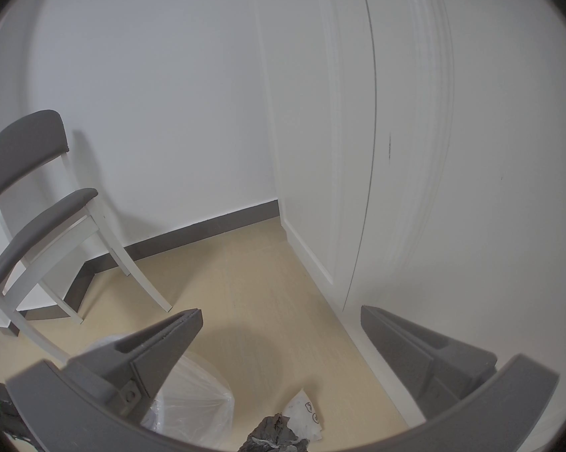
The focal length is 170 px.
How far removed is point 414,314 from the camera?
15.9cm

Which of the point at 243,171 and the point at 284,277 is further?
the point at 243,171

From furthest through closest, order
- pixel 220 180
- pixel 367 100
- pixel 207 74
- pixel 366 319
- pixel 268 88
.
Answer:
pixel 220 180, pixel 207 74, pixel 268 88, pixel 367 100, pixel 366 319

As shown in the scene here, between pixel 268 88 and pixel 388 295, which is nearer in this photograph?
pixel 388 295

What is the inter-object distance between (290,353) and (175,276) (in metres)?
0.53

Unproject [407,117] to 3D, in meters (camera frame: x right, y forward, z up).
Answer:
(0.105, 0.111, 0.091)

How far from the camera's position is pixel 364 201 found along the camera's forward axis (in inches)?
7.99

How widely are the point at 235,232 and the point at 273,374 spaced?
2.030ft

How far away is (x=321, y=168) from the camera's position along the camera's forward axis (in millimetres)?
275

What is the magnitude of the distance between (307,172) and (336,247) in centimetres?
15.6

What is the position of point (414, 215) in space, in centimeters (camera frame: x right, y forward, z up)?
(12.4, 13.9, 1.0)

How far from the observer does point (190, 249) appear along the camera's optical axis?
2.422 ft

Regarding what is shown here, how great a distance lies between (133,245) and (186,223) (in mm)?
305

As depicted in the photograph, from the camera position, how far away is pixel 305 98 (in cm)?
24.1

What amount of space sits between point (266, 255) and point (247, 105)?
59.3 centimetres

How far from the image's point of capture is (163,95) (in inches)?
17.38

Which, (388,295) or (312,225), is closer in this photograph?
(388,295)

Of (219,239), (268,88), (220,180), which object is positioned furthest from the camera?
(219,239)

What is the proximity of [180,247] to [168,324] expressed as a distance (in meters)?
0.83

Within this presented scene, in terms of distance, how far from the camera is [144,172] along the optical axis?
551 millimetres

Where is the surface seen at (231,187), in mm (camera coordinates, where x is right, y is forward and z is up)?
(-225, 725, 170)

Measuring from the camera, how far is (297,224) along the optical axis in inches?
19.02

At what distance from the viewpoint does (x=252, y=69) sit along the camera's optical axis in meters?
0.50
